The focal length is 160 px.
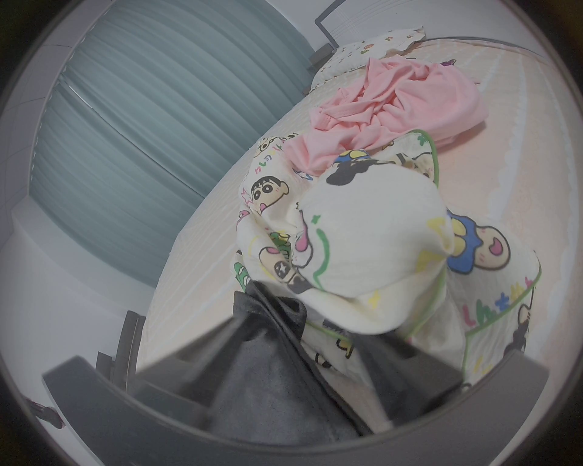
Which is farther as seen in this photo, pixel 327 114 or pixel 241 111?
pixel 241 111

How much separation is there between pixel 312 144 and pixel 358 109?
63 mm

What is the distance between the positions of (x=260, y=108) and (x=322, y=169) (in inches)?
56.02

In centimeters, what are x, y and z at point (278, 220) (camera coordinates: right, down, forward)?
(-1.2, -1.3, 15.0)

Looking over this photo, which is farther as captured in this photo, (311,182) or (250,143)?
(250,143)

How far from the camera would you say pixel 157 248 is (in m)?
1.483

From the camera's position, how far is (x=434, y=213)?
3.7 cm

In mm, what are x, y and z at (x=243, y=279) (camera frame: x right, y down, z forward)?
(-51, 49, 161)

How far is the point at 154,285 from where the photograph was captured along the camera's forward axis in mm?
1734

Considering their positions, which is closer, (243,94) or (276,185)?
(276,185)

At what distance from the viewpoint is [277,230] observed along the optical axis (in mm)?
145

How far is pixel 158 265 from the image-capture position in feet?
5.280

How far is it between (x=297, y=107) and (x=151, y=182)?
1408 mm

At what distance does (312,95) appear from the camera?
72.0 centimetres

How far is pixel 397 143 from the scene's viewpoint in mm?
93

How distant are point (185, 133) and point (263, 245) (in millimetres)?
1517

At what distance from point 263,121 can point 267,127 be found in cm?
5.9

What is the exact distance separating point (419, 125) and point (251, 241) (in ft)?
0.582

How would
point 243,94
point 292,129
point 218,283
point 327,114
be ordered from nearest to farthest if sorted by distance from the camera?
point 327,114 < point 218,283 < point 292,129 < point 243,94

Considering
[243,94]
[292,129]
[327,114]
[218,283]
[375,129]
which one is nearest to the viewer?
[375,129]

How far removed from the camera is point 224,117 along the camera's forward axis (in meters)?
1.068

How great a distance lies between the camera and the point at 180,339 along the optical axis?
23.5 cm

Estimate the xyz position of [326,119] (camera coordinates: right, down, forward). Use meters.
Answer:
(0.040, -0.129, 0.152)
